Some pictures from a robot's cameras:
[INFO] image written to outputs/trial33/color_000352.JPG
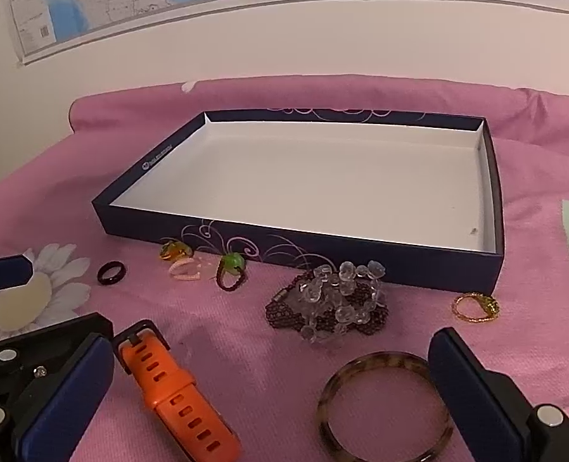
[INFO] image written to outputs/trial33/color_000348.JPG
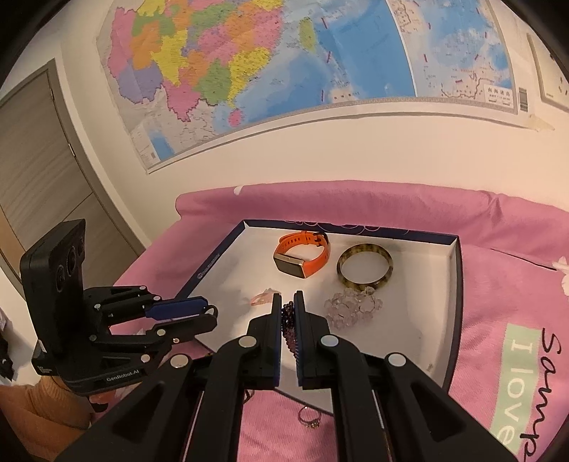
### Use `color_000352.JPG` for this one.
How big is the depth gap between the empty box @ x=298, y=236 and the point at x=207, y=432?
about 10.7 centimetres

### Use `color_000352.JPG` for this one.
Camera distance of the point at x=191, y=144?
about 40.0 centimetres

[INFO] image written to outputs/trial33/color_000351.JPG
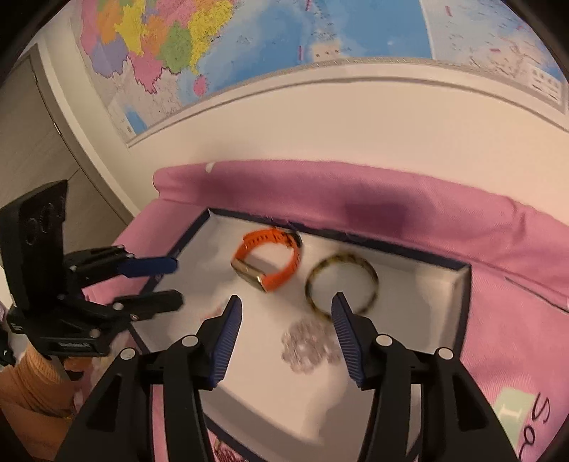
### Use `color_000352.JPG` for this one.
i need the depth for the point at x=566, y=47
about 29.5 centimetres

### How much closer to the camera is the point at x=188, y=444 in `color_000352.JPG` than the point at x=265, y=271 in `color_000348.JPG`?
16.4 centimetres

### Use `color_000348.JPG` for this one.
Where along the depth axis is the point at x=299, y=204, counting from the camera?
about 34.7 centimetres

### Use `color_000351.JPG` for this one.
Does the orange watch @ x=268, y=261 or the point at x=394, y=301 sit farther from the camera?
the orange watch @ x=268, y=261

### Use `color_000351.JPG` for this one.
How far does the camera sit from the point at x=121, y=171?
about 79.5 centimetres

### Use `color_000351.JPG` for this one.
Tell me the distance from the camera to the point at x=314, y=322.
about 16.6 centimetres

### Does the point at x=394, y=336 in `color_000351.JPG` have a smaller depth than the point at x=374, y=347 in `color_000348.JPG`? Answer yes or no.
yes

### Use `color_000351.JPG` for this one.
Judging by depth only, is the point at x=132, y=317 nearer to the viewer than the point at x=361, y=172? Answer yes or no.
yes

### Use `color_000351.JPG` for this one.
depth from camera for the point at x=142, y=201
about 96.0 centimetres

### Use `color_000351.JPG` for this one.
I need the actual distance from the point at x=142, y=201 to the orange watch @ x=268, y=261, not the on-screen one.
about 107.6 centimetres

